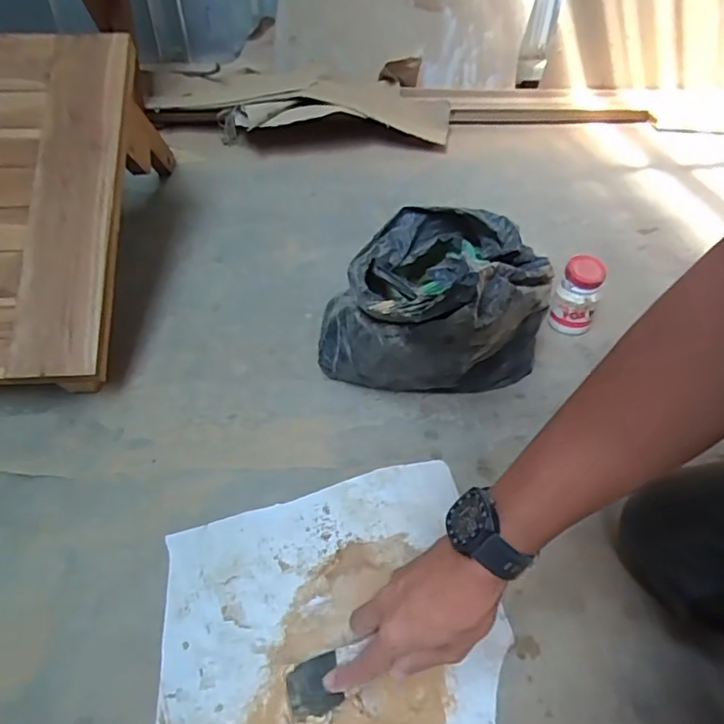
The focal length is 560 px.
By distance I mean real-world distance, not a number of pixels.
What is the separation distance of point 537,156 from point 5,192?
107.6 centimetres

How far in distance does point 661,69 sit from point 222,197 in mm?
1143

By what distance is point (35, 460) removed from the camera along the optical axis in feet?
2.044

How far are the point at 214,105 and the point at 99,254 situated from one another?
80.0cm

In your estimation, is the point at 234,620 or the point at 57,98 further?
the point at 57,98

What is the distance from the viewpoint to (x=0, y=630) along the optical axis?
0.493 m

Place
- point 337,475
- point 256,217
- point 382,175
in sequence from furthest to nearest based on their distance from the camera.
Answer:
point 382,175
point 256,217
point 337,475

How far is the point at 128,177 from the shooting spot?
1117 mm

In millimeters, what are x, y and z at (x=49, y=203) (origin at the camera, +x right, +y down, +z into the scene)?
(-403, -205, 719)

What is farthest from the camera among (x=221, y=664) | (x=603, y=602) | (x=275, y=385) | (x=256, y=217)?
(x=256, y=217)

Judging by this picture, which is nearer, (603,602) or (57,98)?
(603,602)

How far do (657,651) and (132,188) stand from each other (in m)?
1.151

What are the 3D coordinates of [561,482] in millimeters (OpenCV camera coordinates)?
(122, 73, 341)

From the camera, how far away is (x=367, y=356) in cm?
62.9

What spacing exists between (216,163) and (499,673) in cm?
112.6

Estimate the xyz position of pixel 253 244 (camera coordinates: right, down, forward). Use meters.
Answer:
(-0.192, -0.208, 0.987)

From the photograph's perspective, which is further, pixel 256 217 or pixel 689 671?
pixel 256 217

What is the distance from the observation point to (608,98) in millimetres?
1419

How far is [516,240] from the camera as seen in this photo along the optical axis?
0.665 meters

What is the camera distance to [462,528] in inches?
14.86

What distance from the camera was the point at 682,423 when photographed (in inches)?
12.46

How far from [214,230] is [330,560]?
0.686 m

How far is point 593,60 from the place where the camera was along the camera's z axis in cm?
138.2
